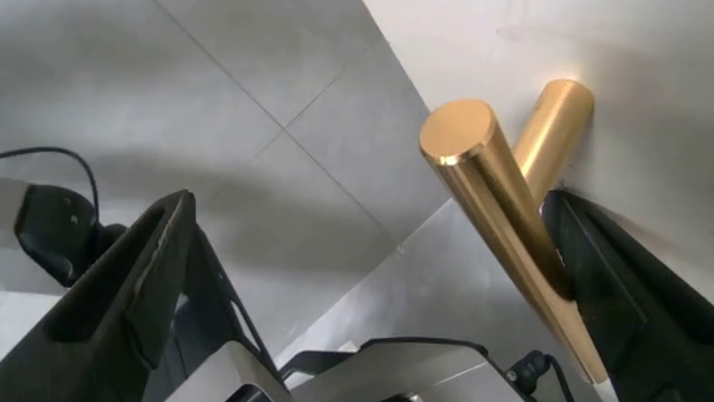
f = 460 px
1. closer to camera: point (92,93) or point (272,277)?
point (92,93)
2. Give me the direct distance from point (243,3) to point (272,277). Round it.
0.49 m
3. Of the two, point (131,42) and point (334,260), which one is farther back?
point (334,260)
